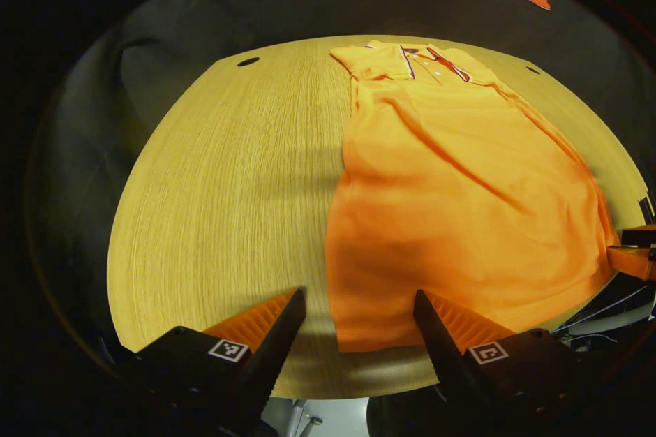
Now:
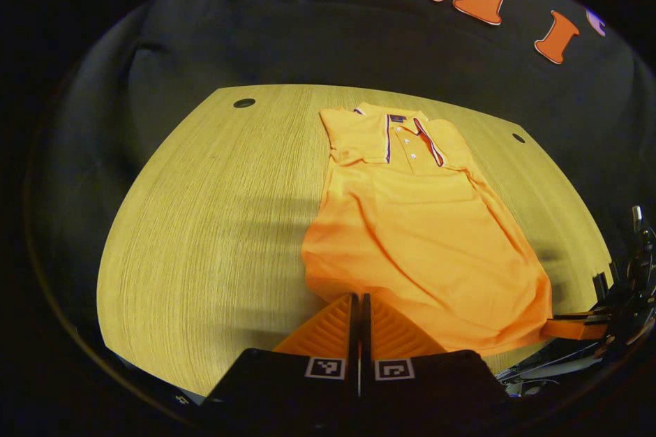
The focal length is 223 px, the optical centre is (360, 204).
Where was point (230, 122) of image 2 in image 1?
[237, 77]
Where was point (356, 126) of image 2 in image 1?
[370, 56]
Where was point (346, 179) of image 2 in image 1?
[374, 90]
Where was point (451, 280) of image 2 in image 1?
[517, 178]
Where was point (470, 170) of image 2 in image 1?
[498, 85]
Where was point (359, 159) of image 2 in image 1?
[383, 75]
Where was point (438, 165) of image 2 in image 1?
[465, 80]
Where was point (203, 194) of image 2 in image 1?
[217, 134]
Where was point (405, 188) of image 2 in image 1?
[438, 96]
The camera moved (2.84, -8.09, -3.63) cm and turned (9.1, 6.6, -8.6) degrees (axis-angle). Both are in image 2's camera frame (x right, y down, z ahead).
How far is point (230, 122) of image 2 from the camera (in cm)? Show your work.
In image 1: (237, 77)
Lens distortion: too large to triangulate
Depth ~ 39.3 cm
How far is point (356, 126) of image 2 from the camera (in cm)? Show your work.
In image 1: (370, 56)
Lens distortion: too large to triangulate
Depth ~ 42.3 cm
